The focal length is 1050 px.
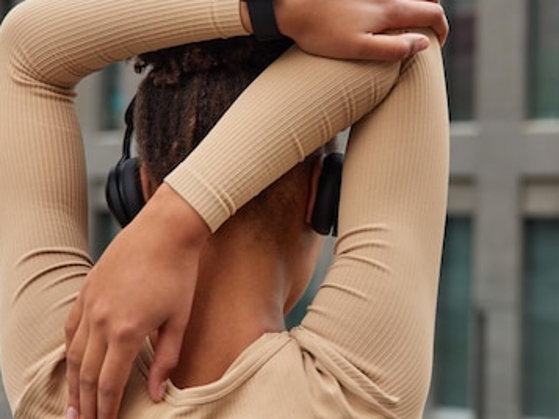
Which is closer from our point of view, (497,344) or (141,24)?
(141,24)

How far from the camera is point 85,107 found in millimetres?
18080

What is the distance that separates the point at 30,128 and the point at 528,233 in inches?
531

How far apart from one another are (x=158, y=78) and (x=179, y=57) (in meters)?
0.05

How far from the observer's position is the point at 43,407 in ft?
4.51

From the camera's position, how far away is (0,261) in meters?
1.43

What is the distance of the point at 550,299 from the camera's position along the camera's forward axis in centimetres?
1417

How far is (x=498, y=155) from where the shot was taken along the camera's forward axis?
46.6 feet

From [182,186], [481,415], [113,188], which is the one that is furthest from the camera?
[481,415]

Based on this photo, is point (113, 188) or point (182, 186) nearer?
point (182, 186)

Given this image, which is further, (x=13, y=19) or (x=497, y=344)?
(x=497, y=344)

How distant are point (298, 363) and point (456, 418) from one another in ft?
45.9

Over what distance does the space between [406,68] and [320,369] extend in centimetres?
38

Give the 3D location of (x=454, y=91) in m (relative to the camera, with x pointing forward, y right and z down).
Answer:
(15.10, 2.55, -1.72)

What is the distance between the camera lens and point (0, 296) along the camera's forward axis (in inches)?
56.7

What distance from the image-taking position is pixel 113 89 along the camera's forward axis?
18.4 m

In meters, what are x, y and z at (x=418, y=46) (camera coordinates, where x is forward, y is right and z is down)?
(1.23, 0.16, -0.19)

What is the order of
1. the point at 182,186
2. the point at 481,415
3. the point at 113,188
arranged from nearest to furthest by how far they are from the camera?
the point at 182,186 → the point at 113,188 → the point at 481,415

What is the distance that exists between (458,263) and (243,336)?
1386cm

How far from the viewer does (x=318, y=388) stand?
4.11 feet

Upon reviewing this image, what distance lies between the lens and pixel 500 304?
14.1 metres

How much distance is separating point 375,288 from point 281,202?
0.62 ft

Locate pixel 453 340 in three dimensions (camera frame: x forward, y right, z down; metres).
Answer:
(14.64, 2.43, 1.83)
